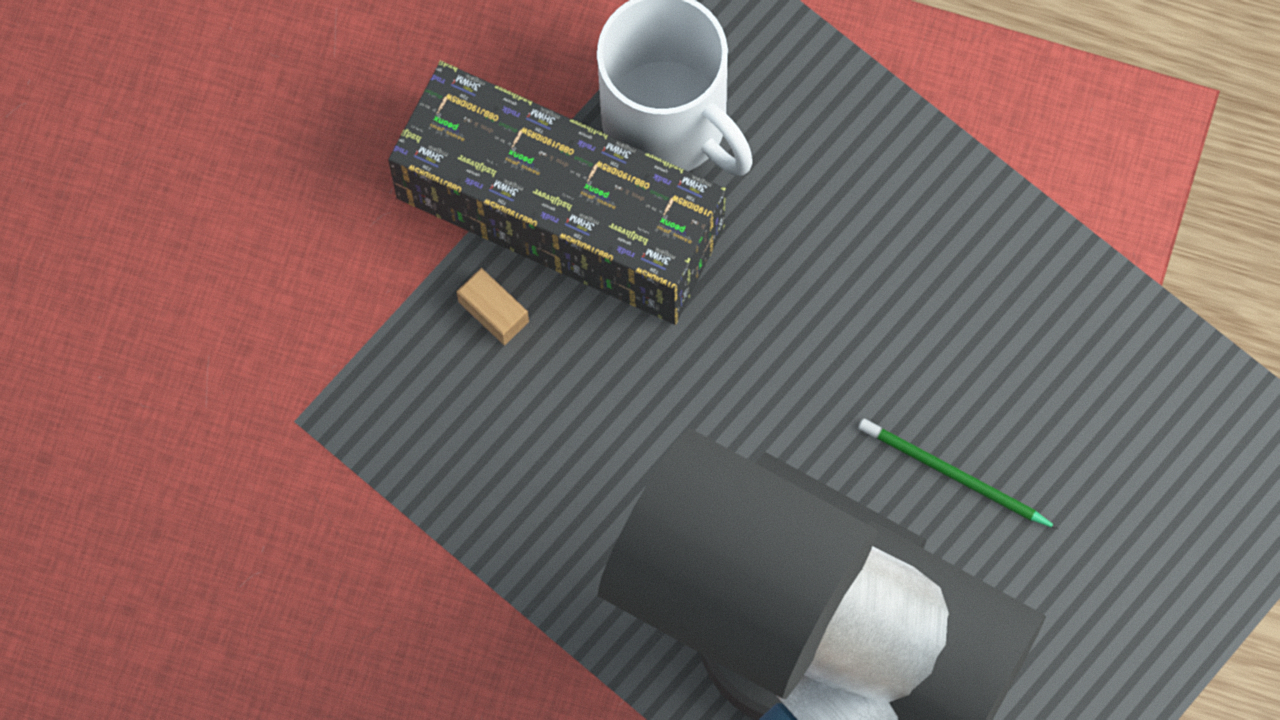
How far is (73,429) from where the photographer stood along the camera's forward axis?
8.044 feet

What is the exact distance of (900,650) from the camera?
6.565 feet

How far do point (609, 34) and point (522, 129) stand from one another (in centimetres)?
7.9

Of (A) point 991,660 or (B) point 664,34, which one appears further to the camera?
(B) point 664,34

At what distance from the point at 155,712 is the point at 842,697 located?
53.5 centimetres

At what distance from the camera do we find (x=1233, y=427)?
244.2 centimetres

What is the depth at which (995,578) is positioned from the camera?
2416 mm

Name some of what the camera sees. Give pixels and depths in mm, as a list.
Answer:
- box (557,192): 2413 mm
- mug (669,84): 2507 mm

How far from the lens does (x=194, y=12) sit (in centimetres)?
253.1

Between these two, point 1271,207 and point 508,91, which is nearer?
point 508,91

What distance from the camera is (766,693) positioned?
2.362 meters

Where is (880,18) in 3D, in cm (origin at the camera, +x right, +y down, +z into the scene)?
(15.2, -21.6, 252.3)

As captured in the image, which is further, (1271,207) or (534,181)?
(1271,207)

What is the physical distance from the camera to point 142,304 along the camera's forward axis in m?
2.475

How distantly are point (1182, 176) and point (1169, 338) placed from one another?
0.107 m

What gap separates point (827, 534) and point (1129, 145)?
0.673 meters

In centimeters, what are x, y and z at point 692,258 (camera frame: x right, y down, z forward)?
(3.2, -6.1, 240.9)

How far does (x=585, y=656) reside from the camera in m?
2.405
